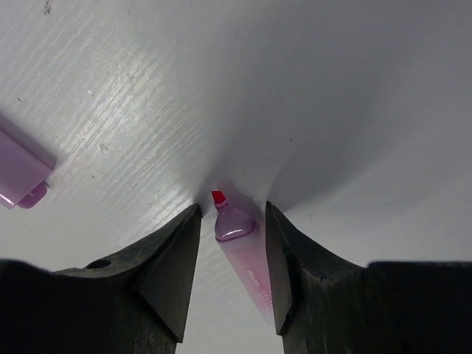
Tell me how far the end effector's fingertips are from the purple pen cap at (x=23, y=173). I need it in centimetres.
around 9.5 cm
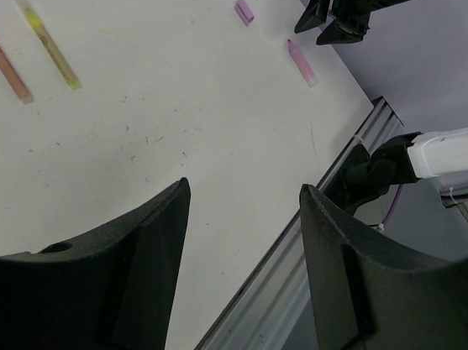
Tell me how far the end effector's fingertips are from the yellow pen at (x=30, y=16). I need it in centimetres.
around 38.8 cm
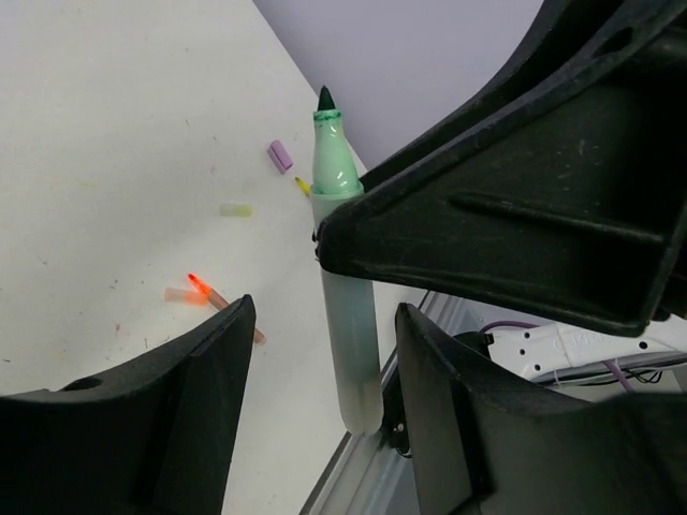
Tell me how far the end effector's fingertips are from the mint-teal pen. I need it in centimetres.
around 3.8 cm
